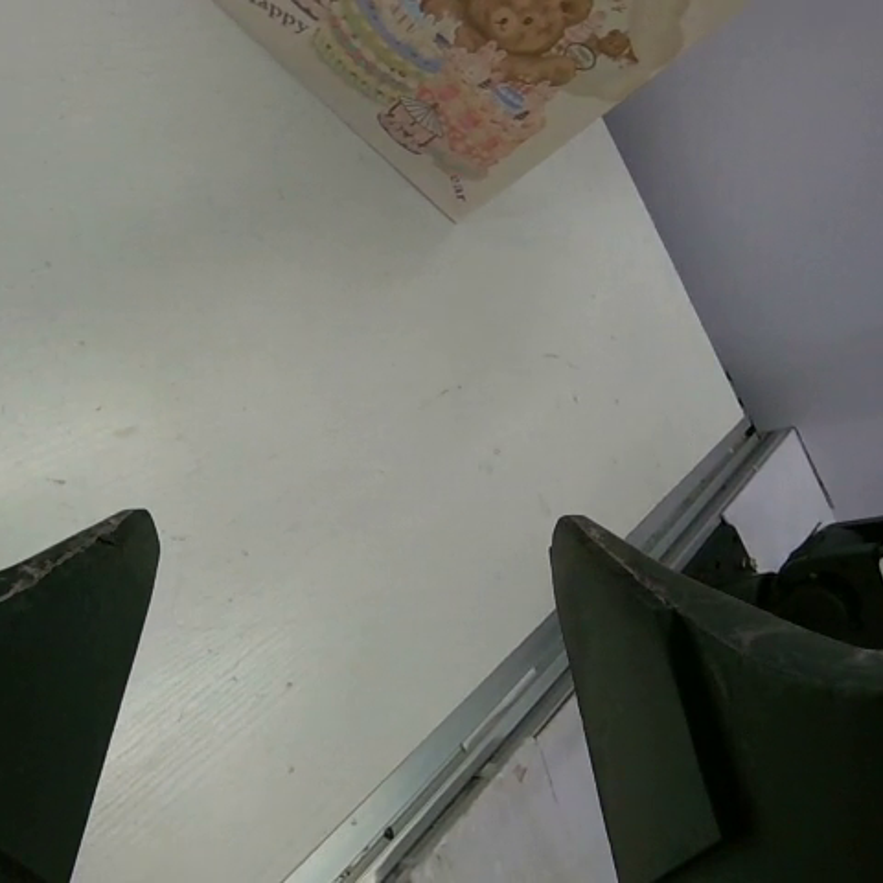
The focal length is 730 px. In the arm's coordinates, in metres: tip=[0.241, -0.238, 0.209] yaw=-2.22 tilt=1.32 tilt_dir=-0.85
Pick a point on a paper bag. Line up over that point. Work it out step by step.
Paper bag: at (473, 74)
Where the gripper would land: (78, 626)
Gap right in the image ≈ 0.137 m
Gap up in the image ≈ 0.298 m
Image right, in the arm's axes = (cos(yaw), sin(yaw)) = (cos(-2.22), sin(-2.22)) = (-0.605, -0.797)
Image up, in the arm's axes = (-sin(yaw), cos(yaw)) = (0.797, -0.605)
Move = gap right × image right + gap up × image up = 0.137 × (-0.605, -0.797) + 0.298 × (0.797, -0.605) = (0.155, -0.289) m
Target = tip + move = (0.241, -0.238) + (0.155, -0.289) = (0.396, -0.527) m
Distance to move = √(0.155² + (-0.289)²) = 0.328 m
Already lined up (within 0.02 m)? 0.328 ≥ 0.02, so no
